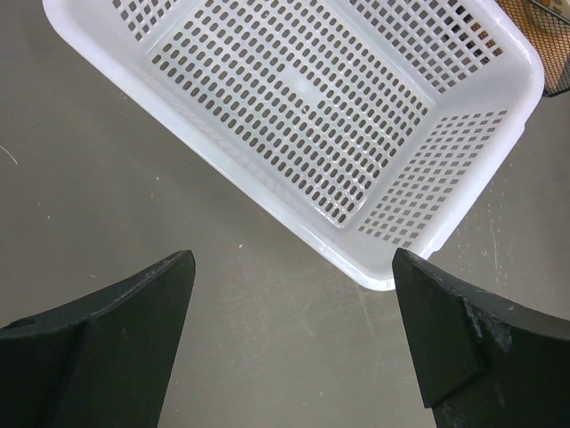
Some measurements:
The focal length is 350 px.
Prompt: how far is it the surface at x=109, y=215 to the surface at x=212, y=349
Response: 16.9 cm

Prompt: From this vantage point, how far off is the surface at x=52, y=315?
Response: 8.0 cm

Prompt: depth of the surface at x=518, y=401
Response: 6.7 cm

